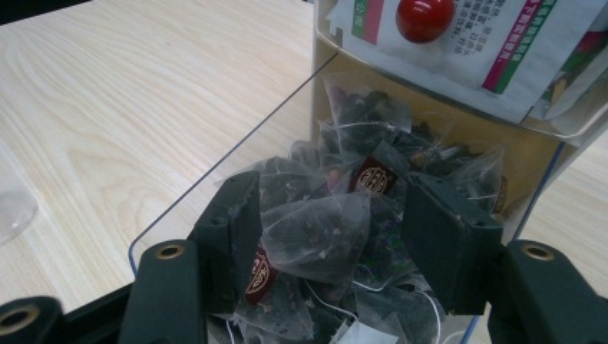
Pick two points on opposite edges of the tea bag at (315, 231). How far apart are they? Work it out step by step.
Physical size ≈ 3.4 cm
Edges: (313, 281), (318, 198)
Size in the image = √((318 − 313)² + (281 − 198)²) = 83 px
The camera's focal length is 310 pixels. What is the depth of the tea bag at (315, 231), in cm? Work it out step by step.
Distance from the camera = focal length × physical size / size in the image = 310 × 3.4 / 83 = 12.7 cm
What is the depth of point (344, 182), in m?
0.15
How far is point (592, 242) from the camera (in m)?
0.20
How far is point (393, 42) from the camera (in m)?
0.12
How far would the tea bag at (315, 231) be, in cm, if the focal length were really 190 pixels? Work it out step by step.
Distance from the camera = focal length × physical size / size in the image = 190 × 3.4 / 83 = 7.8 cm
